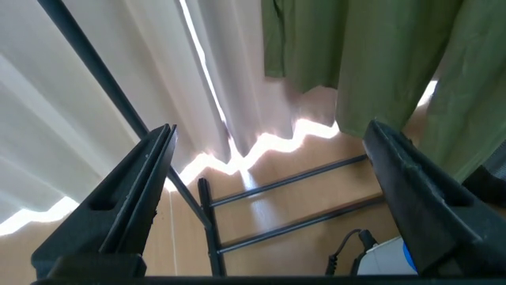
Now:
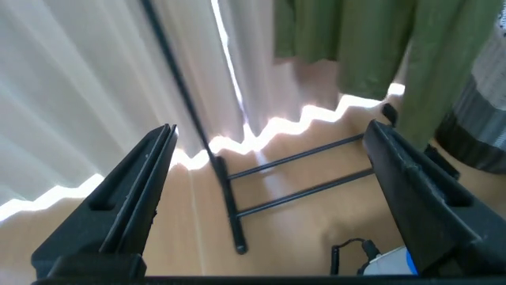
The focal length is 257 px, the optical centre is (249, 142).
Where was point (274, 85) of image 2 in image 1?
[263, 101]
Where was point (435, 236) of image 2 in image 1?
on the gripper
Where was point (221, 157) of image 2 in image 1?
[204, 179]
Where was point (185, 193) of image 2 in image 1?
[164, 220]
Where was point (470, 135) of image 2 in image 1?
[485, 169]
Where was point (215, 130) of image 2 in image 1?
[198, 147]
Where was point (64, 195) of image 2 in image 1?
[31, 219]
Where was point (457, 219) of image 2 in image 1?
on the gripper
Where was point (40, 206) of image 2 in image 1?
[6, 230]
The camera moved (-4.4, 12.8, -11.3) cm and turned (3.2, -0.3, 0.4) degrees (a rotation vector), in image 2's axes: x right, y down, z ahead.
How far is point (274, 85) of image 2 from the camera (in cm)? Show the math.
Same point in image 1: (263, 101)
Lens distortion: small
With the camera's turn undone = (263, 101) rotated by (-3.2, 0.3, -0.4) degrees = (264, 115)
Disparity in y = 115 − 85 = 30 px
Pixels from centre = 115 − 142 = -27 px
Depth = (focal length × move down − pixels from centre × move ahead) / disparity = (257 × 12.8 − (-27) × (-11.3)) / 30 = (3289.6 − 305.1) / 30 = 2984.5 / 30 = 99.5 cm
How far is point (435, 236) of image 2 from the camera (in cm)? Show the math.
Same point in image 1: it moves with the camera, so can't triangulate
Estimated depth ≈ 10.7 cm
